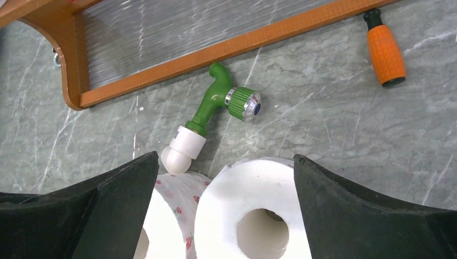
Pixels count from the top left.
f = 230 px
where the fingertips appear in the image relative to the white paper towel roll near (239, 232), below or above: above
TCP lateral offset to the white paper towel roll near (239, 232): 11 millimetres to the right
